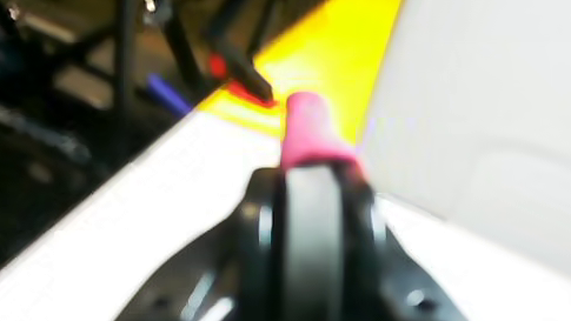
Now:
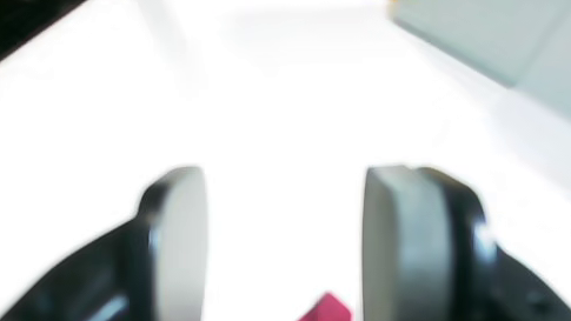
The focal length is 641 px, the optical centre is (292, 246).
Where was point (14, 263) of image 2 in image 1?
out of view
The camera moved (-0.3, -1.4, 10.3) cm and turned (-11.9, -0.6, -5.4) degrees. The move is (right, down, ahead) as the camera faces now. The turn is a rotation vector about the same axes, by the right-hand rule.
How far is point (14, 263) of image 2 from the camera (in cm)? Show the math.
Match in image 1: out of view, so can't triangulate
Depth: about 31.0 cm
